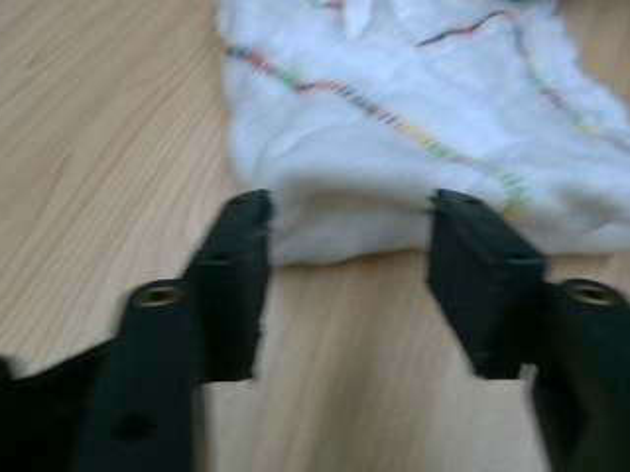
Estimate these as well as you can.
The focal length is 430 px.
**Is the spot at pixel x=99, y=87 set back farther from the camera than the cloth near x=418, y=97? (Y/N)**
Y.

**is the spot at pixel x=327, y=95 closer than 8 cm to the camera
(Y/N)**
N.

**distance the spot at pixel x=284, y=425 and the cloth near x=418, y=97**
0.117 m.

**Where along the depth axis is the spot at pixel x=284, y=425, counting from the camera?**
0.132 m.

